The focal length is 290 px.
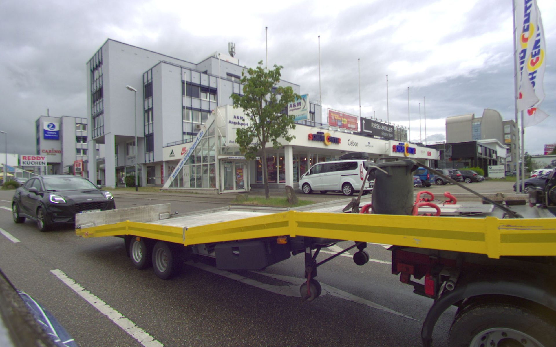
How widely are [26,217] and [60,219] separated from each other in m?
2.01

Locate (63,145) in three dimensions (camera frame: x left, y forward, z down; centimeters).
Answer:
(5068, 6979, -625)

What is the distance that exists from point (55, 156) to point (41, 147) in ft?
12.5

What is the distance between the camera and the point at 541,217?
2.13 m

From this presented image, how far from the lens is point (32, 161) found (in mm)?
51413

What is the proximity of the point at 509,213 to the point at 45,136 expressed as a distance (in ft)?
289

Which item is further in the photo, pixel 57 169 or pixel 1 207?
pixel 57 169

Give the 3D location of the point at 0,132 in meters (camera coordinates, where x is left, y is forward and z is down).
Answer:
(43.27, 45.76, -6.09)

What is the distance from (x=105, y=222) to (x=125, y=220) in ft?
1.33

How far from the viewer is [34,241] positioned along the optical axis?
6.68 m

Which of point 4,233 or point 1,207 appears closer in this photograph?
point 4,233

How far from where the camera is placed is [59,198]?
765cm

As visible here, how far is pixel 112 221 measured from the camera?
6439 millimetres

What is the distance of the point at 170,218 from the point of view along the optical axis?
7509 millimetres

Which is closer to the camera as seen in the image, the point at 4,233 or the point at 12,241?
the point at 12,241

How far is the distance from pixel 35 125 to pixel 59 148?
482 inches

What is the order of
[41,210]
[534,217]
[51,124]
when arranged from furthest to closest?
[51,124]
[41,210]
[534,217]

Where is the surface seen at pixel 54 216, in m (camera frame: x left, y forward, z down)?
(5.68, 7.47, 1.10)

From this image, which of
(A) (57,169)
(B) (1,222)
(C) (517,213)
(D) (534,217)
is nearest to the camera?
(D) (534,217)

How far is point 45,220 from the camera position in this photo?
24.5 ft

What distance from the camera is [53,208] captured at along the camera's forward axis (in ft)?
24.6

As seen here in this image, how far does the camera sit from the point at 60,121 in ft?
236

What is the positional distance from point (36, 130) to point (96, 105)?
183ft
